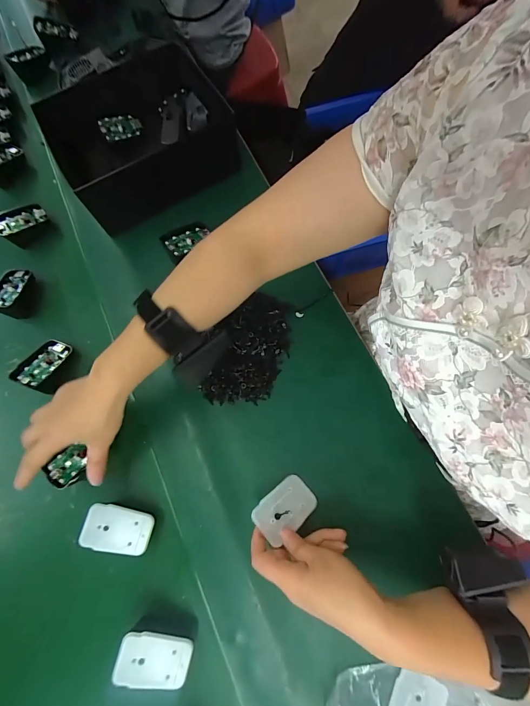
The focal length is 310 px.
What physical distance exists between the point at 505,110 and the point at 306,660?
1.525ft

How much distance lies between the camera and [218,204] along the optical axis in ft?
1.63

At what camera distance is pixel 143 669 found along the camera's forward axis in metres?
0.29

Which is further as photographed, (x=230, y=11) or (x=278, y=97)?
(x=278, y=97)

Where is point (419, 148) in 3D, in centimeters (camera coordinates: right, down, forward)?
(9.7, -12.8, 19.4)

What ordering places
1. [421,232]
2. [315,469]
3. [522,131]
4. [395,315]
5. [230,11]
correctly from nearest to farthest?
1. [522,131]
2. [421,232]
3. [395,315]
4. [315,469]
5. [230,11]

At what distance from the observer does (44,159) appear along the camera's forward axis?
0.51 m

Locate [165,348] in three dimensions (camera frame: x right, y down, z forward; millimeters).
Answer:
(-94, -4, 294)

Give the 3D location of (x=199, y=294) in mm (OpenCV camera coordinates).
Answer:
(-66, -59, 310)

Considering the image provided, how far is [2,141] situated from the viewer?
492mm

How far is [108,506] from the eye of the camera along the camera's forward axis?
334 mm

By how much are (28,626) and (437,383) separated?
707 millimetres

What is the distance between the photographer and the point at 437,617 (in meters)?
0.25

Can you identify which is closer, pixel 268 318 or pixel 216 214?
pixel 268 318

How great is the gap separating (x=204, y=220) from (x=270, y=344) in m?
0.25

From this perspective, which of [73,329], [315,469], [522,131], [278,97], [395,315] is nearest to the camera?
[522,131]

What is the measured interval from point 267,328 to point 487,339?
0.810ft

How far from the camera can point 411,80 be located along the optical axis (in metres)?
0.19

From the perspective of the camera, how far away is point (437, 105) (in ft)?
0.58

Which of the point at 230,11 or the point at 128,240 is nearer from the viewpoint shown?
the point at 128,240

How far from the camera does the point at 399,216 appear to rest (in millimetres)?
206

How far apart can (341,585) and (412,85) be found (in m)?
0.37

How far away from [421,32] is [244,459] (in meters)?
0.88
